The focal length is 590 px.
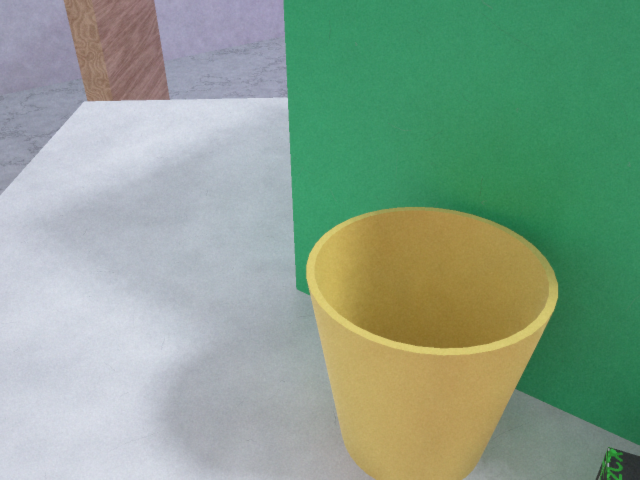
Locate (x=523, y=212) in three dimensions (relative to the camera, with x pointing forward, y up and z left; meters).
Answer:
(0.241, 0.011, -0.083)

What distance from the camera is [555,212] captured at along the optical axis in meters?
0.233

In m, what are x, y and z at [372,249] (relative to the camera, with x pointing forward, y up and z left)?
(0.258, -0.004, -0.023)

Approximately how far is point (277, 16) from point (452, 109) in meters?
4.334

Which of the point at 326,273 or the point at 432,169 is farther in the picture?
the point at 432,169

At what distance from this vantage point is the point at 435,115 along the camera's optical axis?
0.246 metres

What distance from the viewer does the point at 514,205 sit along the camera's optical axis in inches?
9.55

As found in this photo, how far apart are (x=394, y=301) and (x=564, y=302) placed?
0.072 m

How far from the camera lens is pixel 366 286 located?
263 mm

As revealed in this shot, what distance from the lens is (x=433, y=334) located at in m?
0.278

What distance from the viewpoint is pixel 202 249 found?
0.392 metres

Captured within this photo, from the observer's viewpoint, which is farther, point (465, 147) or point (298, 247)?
point (298, 247)

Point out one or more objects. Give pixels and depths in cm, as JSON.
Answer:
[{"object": "cup", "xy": [432, 304], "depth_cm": 27.2}]

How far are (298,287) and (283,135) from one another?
0.767 ft

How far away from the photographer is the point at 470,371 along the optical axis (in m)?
0.188

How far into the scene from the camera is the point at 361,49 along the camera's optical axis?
253 millimetres

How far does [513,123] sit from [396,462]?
138 mm

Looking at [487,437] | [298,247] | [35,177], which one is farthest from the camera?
[35,177]
